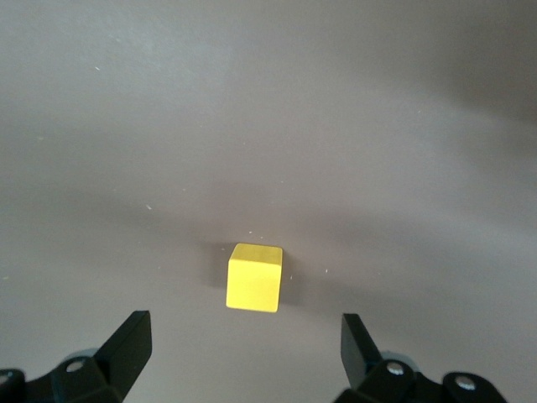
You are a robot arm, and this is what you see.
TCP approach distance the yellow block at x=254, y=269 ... 5 in
